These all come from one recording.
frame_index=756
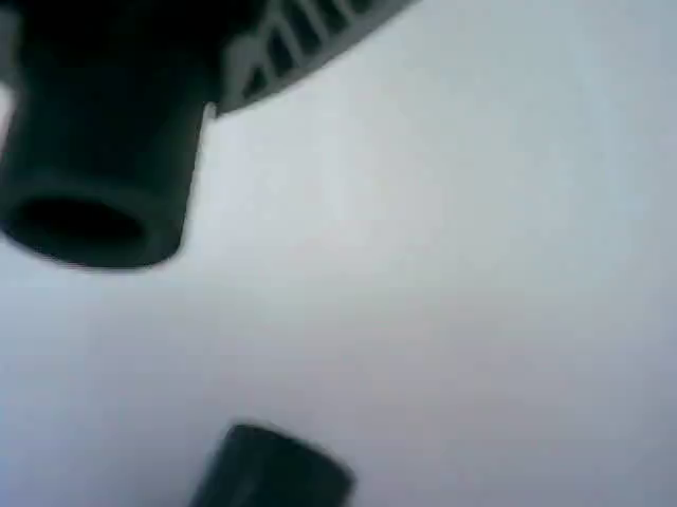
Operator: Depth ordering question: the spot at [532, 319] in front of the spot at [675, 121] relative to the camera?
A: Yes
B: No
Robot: B: No
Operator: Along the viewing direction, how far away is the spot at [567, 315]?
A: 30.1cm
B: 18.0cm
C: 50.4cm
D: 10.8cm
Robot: B: 18.0cm
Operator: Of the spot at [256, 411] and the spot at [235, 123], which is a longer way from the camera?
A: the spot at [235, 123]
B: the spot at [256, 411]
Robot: B: the spot at [256, 411]
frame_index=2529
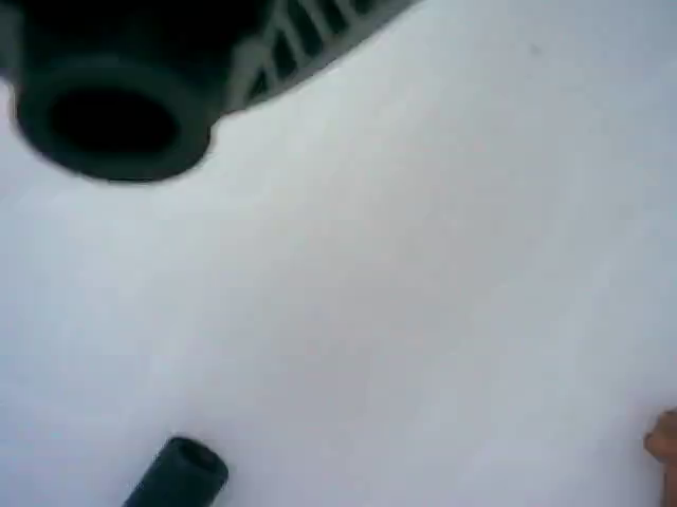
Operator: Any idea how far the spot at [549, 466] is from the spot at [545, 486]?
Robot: 1.1cm
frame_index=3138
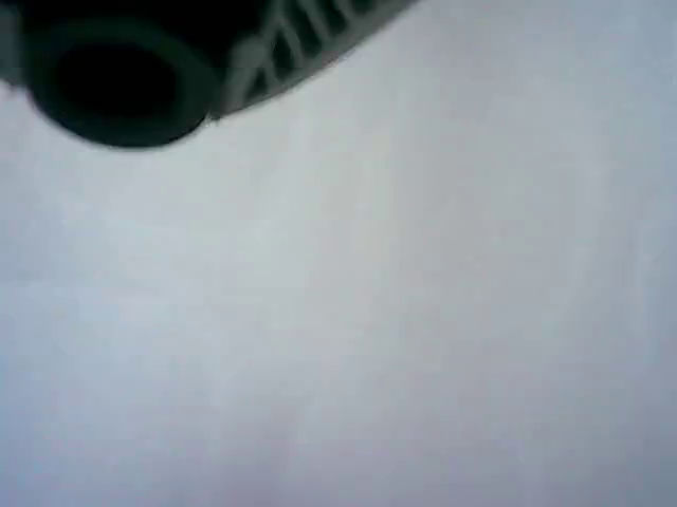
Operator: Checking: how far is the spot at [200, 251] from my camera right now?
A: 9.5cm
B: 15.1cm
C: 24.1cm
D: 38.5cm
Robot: C: 24.1cm
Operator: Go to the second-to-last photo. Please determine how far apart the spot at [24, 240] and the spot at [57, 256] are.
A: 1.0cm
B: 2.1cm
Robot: B: 2.1cm
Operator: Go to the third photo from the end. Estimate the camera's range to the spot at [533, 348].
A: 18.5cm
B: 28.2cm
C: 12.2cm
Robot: A: 18.5cm
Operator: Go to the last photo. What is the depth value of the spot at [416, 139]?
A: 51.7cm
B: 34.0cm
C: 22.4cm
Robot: C: 22.4cm
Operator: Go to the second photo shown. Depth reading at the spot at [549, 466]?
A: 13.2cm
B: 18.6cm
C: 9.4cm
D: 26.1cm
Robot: D: 26.1cm
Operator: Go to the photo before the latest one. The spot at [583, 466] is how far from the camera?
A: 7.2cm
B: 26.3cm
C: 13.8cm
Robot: B: 26.3cm
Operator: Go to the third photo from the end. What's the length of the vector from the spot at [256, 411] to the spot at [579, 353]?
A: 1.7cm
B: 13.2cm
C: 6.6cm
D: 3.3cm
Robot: B: 13.2cm
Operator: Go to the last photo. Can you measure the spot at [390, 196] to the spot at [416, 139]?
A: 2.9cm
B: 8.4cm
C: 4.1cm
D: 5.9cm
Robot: A: 2.9cm
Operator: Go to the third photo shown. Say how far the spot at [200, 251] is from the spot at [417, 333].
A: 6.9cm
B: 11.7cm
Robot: B: 11.7cm
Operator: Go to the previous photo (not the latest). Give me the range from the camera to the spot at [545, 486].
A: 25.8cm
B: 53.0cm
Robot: A: 25.8cm
